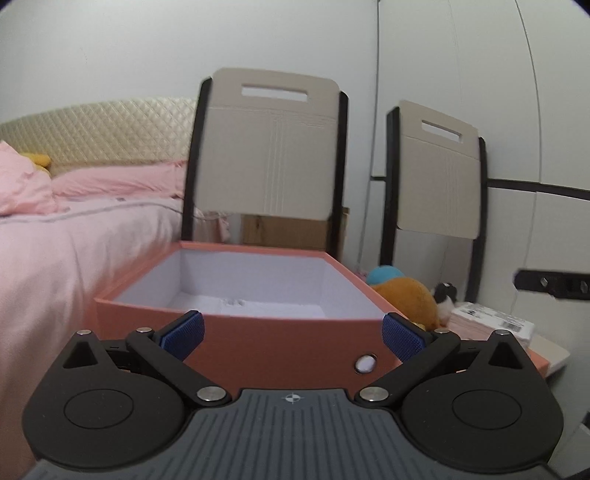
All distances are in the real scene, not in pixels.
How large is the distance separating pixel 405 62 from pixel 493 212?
36.95 inches

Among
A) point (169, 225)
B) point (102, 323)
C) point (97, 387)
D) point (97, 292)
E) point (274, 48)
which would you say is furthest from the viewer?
point (274, 48)

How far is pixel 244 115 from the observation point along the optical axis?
1.785ft

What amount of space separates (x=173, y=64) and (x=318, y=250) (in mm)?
1256

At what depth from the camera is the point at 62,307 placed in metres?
0.179

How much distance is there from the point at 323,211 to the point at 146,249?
362mm

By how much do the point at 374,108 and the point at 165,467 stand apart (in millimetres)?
1689

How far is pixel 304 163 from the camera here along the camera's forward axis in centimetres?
57.1

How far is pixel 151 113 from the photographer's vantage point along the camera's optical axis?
1121mm

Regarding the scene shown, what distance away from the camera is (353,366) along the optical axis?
24.8 cm

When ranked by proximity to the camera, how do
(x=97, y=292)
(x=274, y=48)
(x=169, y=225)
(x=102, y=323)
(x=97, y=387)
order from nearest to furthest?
(x=97, y=387) < (x=102, y=323) < (x=97, y=292) < (x=169, y=225) < (x=274, y=48)

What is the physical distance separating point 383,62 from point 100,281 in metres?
1.707

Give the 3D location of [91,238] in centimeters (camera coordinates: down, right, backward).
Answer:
(-1.3, -25.6, -28.4)

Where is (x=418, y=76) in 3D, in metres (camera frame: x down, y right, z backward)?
(-0.779, 0.571, -0.981)

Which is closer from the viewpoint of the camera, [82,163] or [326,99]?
[326,99]

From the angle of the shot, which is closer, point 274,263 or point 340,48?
point 274,263

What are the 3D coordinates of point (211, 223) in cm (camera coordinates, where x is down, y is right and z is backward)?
(-9.3, -30.4, -99.6)

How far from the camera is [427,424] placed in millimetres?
45

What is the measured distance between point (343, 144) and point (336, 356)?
1.555 ft

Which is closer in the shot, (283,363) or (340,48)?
(283,363)

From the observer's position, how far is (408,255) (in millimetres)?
1109

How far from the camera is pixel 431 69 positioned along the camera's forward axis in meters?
0.877
